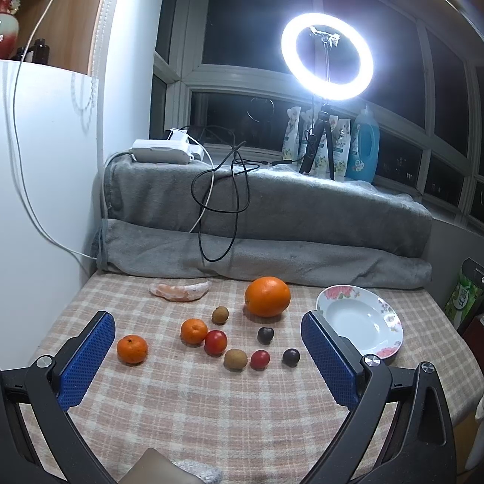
Suppose the length of the red fruit near (215, 341) minus the length of the big orange near (267, 296) came out above zero. Must something have gone wrong? -> Yes.
Was the camera aimed too far left to have the plate near (360, 316) centred? -> Yes.
If you were moving the plate near (360, 316) instead, would you move it right or left, as the camera sees it, to put it dead centre? -> Left.
